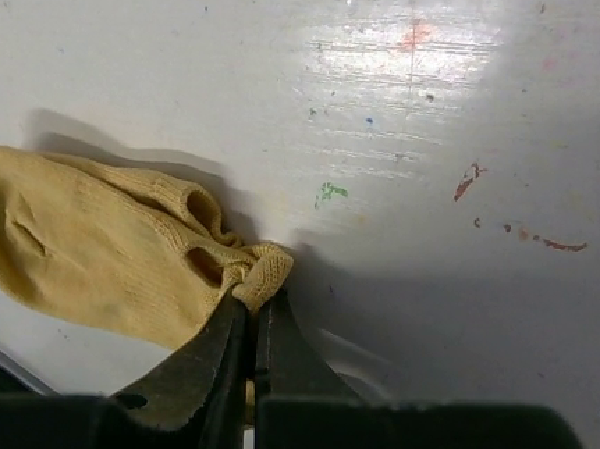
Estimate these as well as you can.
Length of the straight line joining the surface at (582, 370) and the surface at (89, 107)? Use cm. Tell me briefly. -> 14 centimetres
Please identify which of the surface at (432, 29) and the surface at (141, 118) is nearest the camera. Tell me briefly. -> Closer: the surface at (432, 29)
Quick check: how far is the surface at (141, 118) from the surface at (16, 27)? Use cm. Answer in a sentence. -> They're about 6 centimetres apart.
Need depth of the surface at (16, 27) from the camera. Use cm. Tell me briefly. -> About 16 centimetres.
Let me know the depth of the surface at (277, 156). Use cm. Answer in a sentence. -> I'd estimate 12 centimetres.
